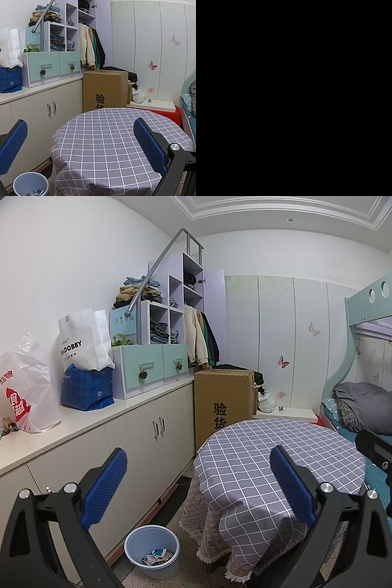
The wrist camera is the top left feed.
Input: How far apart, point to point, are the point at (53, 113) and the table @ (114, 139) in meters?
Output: 0.773 m
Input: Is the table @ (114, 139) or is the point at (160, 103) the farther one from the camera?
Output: the point at (160, 103)
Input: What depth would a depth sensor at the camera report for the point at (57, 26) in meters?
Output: 1.153 m
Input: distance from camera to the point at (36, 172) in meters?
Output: 1.000 m
